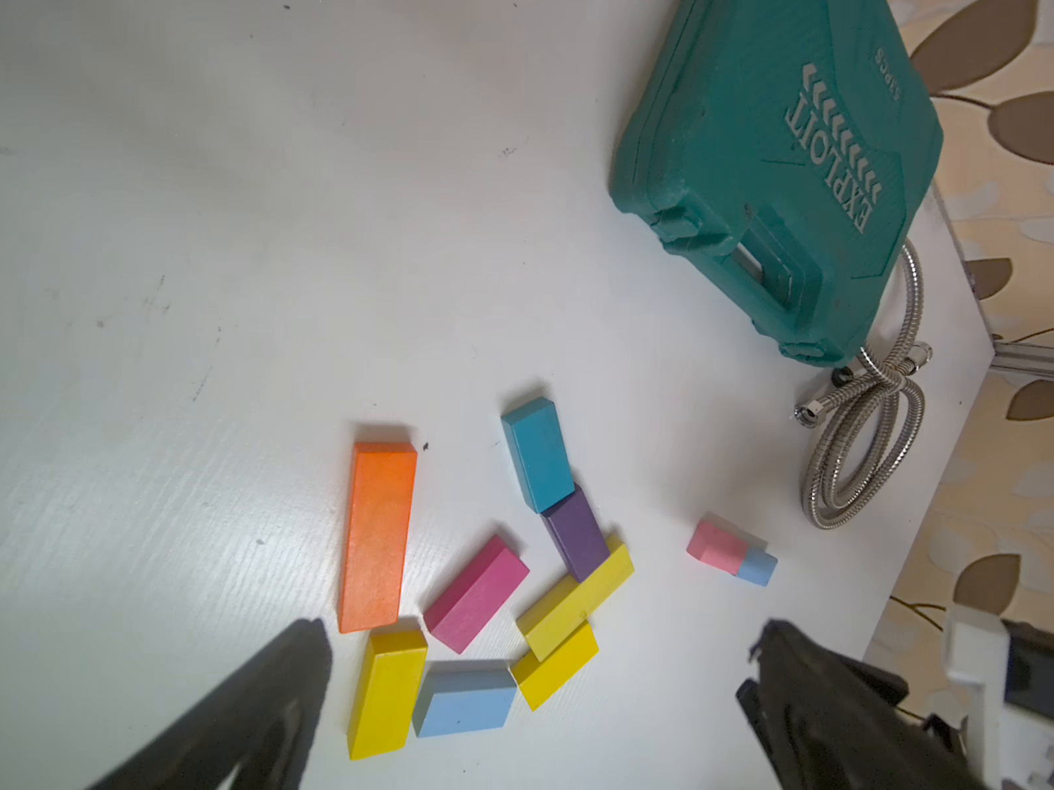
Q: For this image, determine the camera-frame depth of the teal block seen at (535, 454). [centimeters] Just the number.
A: 25.7
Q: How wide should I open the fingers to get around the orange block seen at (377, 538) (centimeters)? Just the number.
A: 3.0
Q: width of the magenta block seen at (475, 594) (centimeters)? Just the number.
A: 3.2
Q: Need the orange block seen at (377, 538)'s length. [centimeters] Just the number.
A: 9.3
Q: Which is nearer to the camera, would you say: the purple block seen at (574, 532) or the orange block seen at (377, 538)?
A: orange block
